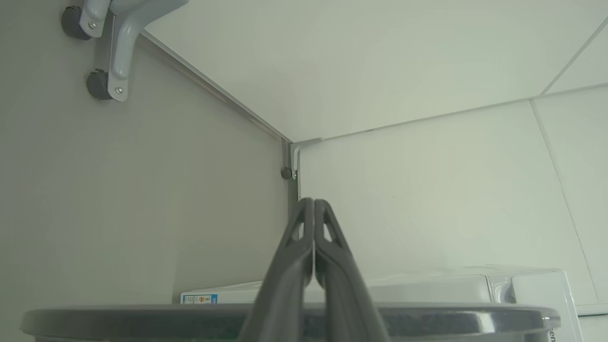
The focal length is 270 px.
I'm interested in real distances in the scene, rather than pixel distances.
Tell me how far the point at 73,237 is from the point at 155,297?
0.22 meters

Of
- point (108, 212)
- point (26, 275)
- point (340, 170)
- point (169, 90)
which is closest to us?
point (26, 275)

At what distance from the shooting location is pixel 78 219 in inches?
19.65

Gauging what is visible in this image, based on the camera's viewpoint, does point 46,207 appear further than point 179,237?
No

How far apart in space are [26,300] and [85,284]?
8.7 cm

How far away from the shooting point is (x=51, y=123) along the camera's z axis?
1.588ft

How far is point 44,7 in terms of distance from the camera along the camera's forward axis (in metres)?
0.50

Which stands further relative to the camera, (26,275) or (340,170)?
(340,170)

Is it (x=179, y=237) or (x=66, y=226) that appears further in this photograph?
(x=179, y=237)

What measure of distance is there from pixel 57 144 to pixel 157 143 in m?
0.22

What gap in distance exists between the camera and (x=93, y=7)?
1.658ft

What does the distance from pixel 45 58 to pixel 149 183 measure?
12.28 inches

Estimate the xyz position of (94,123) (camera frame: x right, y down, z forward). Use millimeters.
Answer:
(-433, -98, 555)

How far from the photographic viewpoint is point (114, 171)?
0.58 meters

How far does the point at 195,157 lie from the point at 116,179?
245mm

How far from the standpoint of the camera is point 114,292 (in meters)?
0.53

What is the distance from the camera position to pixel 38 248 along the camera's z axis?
43.5cm

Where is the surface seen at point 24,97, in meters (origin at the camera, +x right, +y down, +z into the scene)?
(-0.481, -0.126, 0.452)

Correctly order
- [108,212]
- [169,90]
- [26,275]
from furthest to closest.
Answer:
1. [169,90]
2. [108,212]
3. [26,275]

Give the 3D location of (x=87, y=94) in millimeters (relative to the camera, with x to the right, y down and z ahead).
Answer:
(-448, -159, 552)

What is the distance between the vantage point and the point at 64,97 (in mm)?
511

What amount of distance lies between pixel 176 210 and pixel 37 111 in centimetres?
34.6

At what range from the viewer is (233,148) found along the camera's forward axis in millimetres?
983
